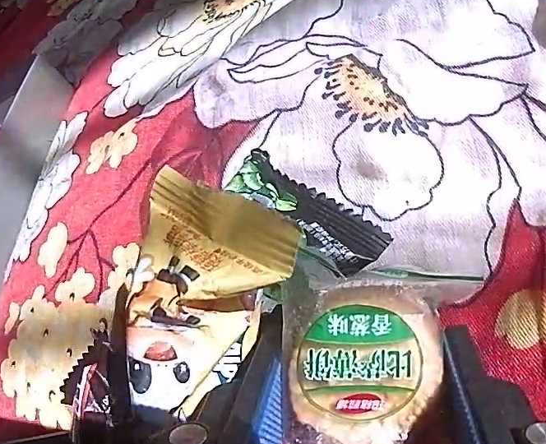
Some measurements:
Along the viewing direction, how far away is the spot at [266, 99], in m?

0.164 m

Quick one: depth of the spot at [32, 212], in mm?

242 mm

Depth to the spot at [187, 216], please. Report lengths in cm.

10.4 cm

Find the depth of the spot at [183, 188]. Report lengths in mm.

108 mm

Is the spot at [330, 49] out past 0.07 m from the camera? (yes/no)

Yes

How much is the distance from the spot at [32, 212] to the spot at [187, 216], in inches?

6.9 in

